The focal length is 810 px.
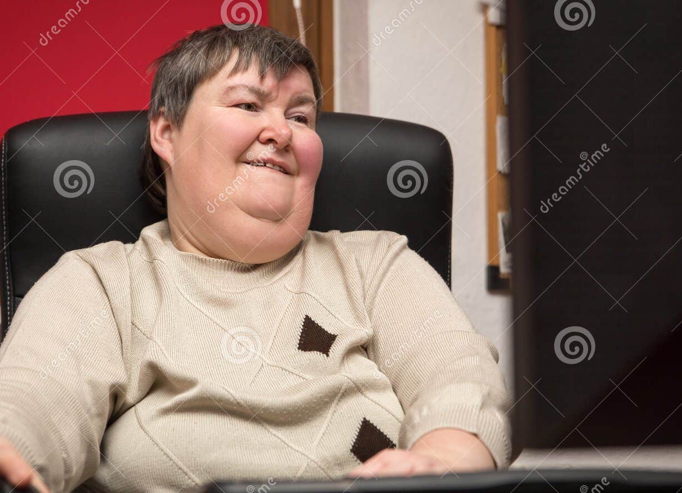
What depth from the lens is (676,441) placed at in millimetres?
311

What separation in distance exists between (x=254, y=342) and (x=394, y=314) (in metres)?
0.18

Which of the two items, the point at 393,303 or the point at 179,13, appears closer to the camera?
the point at 393,303

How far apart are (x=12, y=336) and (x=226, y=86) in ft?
1.30

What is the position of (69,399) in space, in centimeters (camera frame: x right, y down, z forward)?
(-27, 15, 80)

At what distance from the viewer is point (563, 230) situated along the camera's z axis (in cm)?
29

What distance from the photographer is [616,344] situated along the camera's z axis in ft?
1.02

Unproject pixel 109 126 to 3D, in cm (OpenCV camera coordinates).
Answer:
(-33, -17, 116)

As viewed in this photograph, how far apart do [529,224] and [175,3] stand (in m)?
1.69

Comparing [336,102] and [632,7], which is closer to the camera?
[632,7]

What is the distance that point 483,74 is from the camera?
6.52 feet

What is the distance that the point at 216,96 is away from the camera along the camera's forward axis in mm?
1016

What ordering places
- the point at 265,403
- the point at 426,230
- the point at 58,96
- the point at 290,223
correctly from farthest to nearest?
the point at 58,96 → the point at 426,230 → the point at 290,223 → the point at 265,403

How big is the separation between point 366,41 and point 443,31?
0.64 ft

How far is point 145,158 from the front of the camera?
112 centimetres

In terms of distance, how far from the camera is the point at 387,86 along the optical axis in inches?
74.6

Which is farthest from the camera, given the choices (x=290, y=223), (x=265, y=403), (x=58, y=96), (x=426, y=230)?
(x=58, y=96)

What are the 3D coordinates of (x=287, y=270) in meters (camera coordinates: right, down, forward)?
(-0.07, 0.03, 1.03)

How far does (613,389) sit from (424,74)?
1693 mm

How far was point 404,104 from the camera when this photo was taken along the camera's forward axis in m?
1.91

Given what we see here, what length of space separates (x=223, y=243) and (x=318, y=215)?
0.22 m

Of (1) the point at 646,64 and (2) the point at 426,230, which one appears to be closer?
(1) the point at 646,64

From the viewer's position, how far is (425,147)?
47.8 inches
